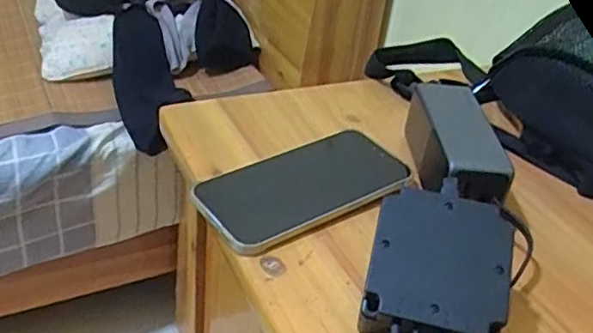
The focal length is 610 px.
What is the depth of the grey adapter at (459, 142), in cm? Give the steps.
Edge pixels: (464, 86), (464, 198)
Physical span across the line of sight ≈ 8.8 cm
Span in the image = 198 - 86 = 112 px
Depth = focal length * physical span / span in the image = 610 * 8.8 / 112 = 47.9 cm
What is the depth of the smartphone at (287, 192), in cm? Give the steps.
Edge pixels: (212, 225), (393, 156)
Physical span across the line of sight ≈ 14.7 cm
Span in the image = sqrt((393 - 212)^2 + (225 - 156)^2) = 194 px
Depth = focal length * physical span / span in the image = 610 * 14.7 / 194 = 46.2 cm
